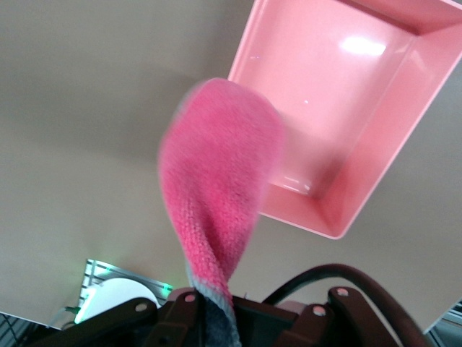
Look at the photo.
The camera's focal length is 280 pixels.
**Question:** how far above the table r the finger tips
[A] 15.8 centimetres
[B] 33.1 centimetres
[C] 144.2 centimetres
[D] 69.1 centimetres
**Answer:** [B]

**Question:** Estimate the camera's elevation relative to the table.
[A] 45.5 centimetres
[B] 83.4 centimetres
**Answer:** [A]

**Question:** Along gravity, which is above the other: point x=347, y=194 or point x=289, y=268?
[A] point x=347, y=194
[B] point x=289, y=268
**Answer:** [A]

